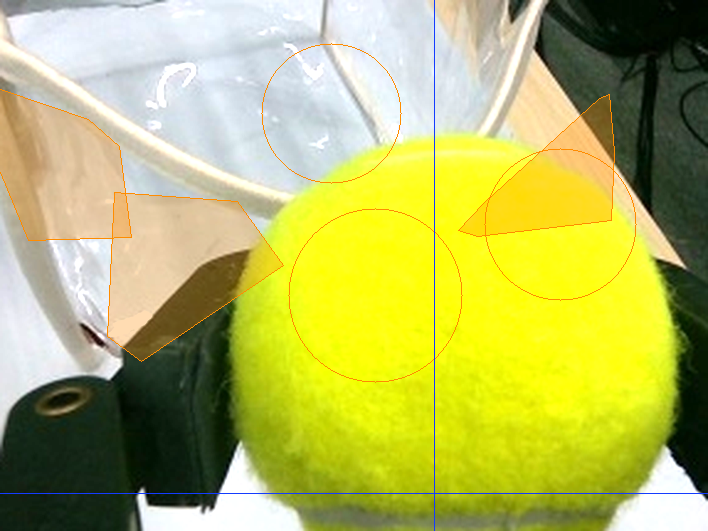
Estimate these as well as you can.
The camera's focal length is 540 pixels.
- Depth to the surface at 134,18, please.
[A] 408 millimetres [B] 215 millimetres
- [A] 408 millimetres
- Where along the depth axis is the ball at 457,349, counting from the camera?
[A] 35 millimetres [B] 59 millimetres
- [B] 59 millimetres
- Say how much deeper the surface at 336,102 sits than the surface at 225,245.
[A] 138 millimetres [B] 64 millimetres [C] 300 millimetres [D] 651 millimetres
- [B] 64 millimetres
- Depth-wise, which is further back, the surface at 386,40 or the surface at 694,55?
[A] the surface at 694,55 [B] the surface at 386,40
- [A] the surface at 694,55
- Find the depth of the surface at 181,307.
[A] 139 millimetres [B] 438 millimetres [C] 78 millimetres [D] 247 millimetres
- [C] 78 millimetres
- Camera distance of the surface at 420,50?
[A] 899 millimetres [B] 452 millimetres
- [B] 452 millimetres
